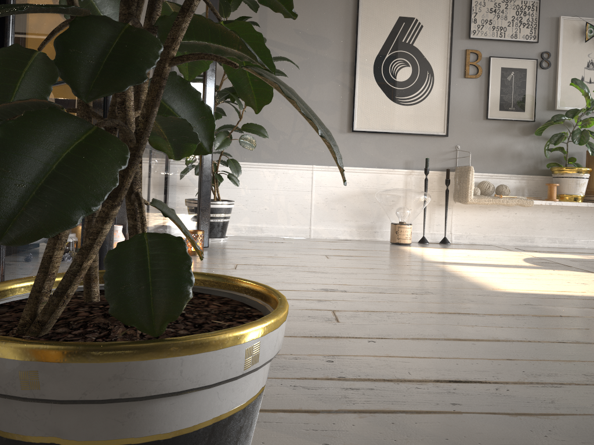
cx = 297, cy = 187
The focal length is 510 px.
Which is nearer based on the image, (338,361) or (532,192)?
(338,361)

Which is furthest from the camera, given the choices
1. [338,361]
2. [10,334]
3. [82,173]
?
[338,361]

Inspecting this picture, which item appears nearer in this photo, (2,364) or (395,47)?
(2,364)

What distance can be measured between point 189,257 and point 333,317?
1295mm

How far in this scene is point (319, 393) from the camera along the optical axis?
106 centimetres

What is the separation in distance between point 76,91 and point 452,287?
2.14 m

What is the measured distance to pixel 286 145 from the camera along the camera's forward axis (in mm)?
4212

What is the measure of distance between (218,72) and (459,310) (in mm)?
2975

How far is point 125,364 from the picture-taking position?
41 cm

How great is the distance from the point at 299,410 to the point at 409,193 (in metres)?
2.97

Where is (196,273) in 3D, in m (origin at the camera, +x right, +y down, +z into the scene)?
(-0.14, 0.12, 0.74)

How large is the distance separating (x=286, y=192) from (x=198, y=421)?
3757mm

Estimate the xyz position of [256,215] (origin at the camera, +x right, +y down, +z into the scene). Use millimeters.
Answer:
(-330, 227, 4196)

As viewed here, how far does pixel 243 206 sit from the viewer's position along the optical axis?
4.19 metres

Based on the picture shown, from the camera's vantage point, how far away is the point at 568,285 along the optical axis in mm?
2460

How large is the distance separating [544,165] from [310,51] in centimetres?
220

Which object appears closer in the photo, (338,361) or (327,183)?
(338,361)

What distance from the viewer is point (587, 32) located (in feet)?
14.1

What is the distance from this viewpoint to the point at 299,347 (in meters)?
1.35

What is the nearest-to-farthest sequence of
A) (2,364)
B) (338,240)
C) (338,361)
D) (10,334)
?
(2,364) < (10,334) < (338,361) < (338,240)

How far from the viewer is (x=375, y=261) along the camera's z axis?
303 cm

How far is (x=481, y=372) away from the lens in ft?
4.00

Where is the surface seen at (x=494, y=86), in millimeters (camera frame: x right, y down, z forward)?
(1653, -845, 4296)
